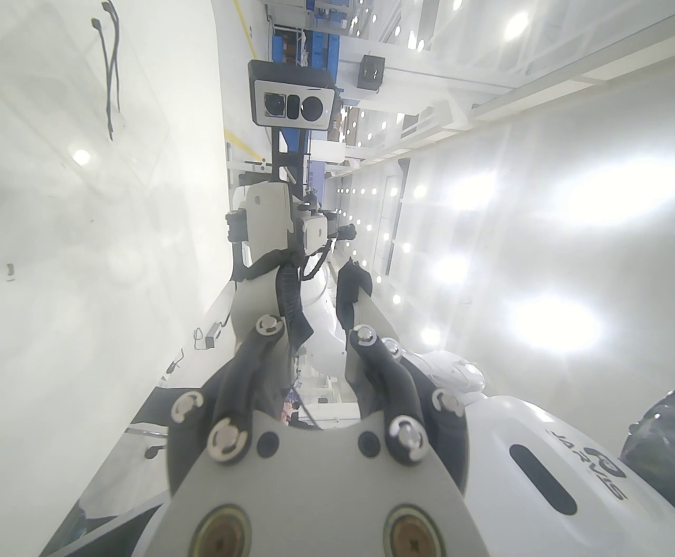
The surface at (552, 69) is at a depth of 3465 millimeters.
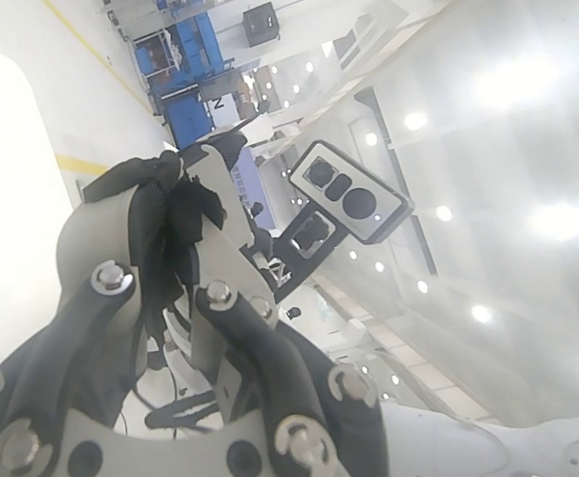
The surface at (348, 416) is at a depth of 80 millimeters.
